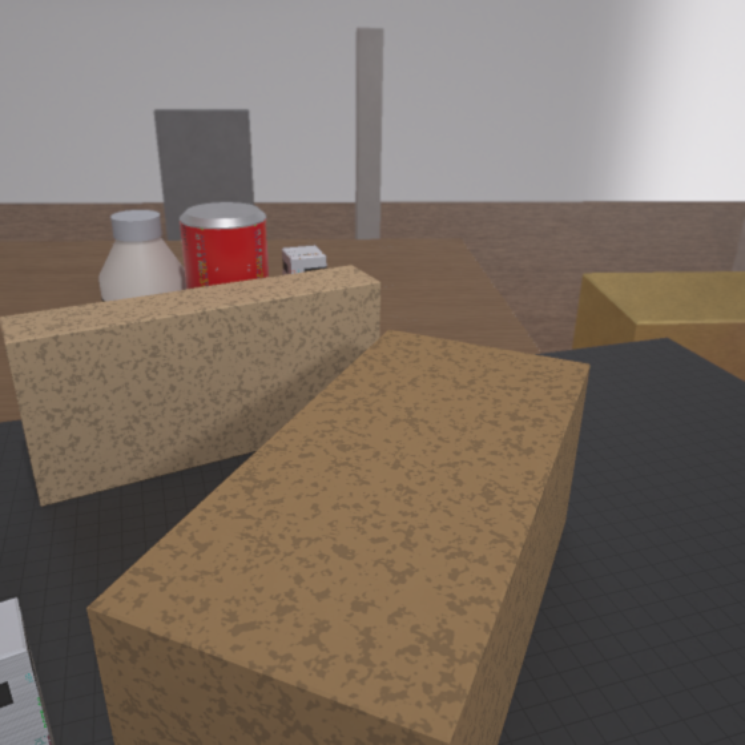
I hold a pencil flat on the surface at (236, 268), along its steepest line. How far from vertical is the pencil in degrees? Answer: 0
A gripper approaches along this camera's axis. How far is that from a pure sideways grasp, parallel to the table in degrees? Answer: 26
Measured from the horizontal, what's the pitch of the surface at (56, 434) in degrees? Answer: 90
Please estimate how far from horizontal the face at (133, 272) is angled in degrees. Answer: 60
